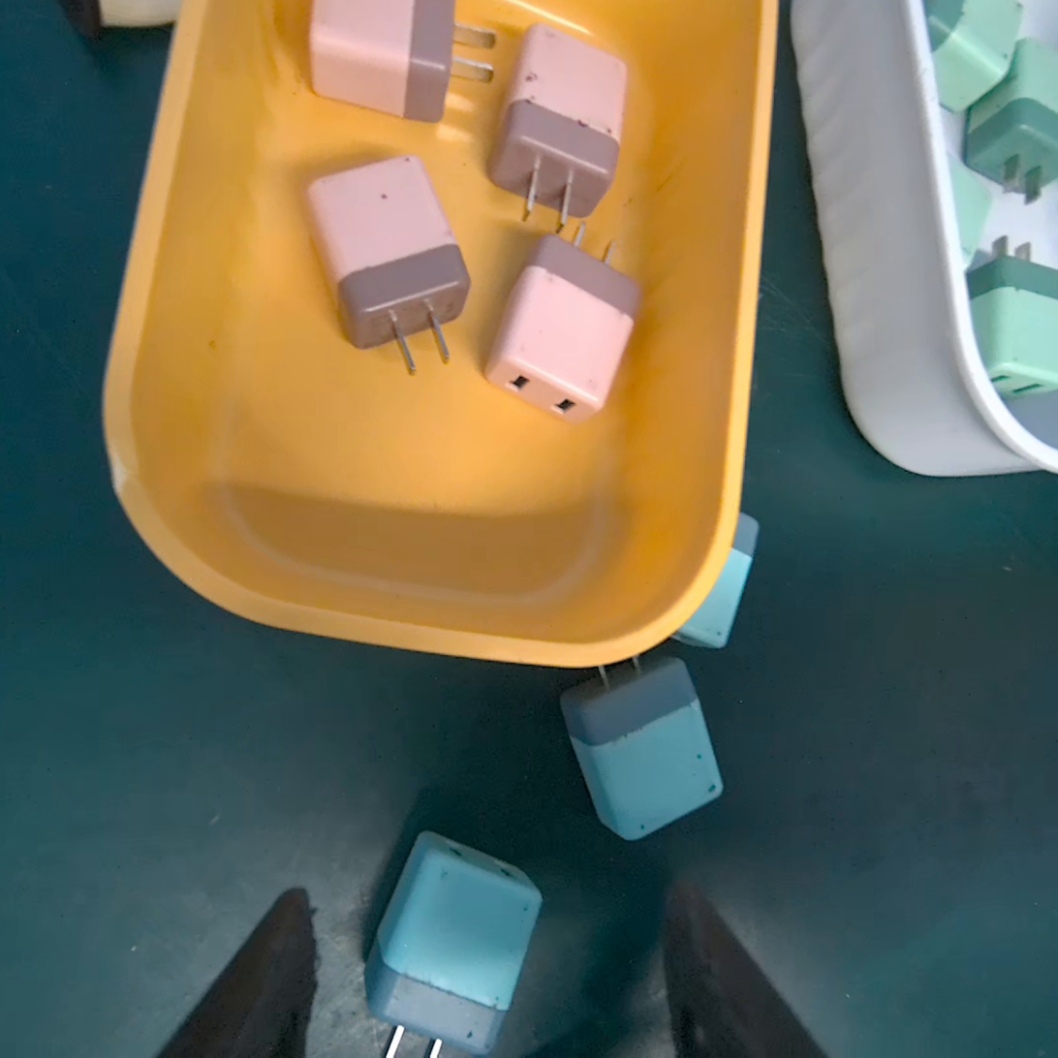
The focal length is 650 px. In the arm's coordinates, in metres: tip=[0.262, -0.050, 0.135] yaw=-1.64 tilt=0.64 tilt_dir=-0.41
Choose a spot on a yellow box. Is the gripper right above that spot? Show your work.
Yellow box: pixel (135, 349)
Spot straight below the gripper: (400, 729)
Offset right in the image ≈ -0.066 m
Offset up in the image ≈ 0.090 m
Image right, in the arm's axes = (cos(yaw), sin(yaw)) = (cos(-1.64), sin(-1.64)) = (-0.069, -0.998)
Image up, in the arm's axes = (-sin(yaw), cos(yaw)) = (0.998, -0.069)
Move = offset right × image right + offset up × image up = -0.066 × (-0.069, -0.998) + 0.090 × (0.998, -0.069) = (0.094, 0.060) m
Target = tip + move = (0.262, -0.050) + (0.094, 0.060) = (0.356, 0.010) m
Length of the move = √(0.094² + 0.060²) = 0.112 m
Lined up (within 0.02 m)? 0.112 ≥ 0.02, so no
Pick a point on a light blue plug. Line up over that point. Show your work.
Light blue plug: pixel (451, 933)
Spot straight below the gripper: (400, 729)
Offset right in the image ≈ 0.014 m
Offset up in the image ≈ -0.051 m
Image right, in the arm's axes = (cos(yaw), sin(yaw)) = (cos(-1.64), sin(-1.64)) = (-0.069, -0.998)
Image up, in the arm's axes = (-sin(yaw), cos(yaw)) = (0.998, -0.069)
Move = offset right × image right + offset up × image up = 0.014 × (-0.069, -0.998) + (-0.051) × (0.998, -0.069) = (-0.052, -0.010) m
Target = tip + move = (0.262, -0.050) + (-0.052, -0.010) = (0.210, -0.060) m
Length of the move = √((-0.052)² + (-0.010)²) = 0.053 m
Lined up already (within 0.02 m)? 0.053 ≥ 0.02, so no
